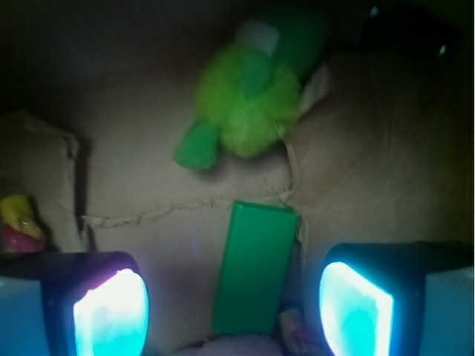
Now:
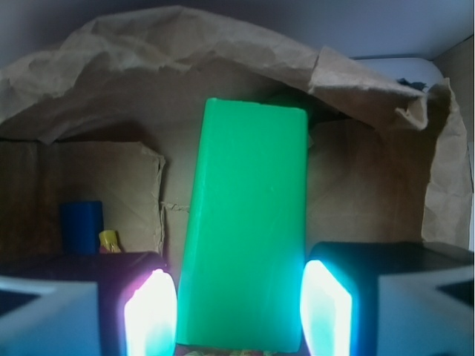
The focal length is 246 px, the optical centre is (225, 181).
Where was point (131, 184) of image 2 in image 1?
[27, 191]
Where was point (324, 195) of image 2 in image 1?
[348, 175]
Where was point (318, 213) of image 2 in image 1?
[341, 204]
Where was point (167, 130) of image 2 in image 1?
[79, 91]
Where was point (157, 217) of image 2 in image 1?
[77, 243]
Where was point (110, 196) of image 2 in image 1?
out of view
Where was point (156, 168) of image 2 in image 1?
[65, 158]
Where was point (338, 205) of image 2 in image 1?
[369, 187]
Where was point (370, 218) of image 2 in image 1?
[418, 202]
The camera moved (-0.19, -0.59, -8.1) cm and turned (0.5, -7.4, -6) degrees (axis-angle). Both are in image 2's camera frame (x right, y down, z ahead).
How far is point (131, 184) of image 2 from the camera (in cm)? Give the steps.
Same point in image 1: (27, 191)
Lens distortion: too large to triangulate
Depth by eye ≈ 20.5 cm
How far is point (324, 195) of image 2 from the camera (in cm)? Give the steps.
Same point in image 1: (348, 175)
Lens distortion: small
Corrected for the turn = (348, 175) rotated by (-0.5, 7.4, 6) degrees = (390, 192)
Shift in x = 390 - 324 = 66 px
Pixels from centre = 390 - 225 = 165 px
Depth = (focal length × move right - pixels from centre × move ahead) / shift = (246 × (-0.19) - 165 × (-8.1)) / 66 = (-46.74 - (-1336.5)) / 66 = 1289.76 / 66 = 19.5 cm
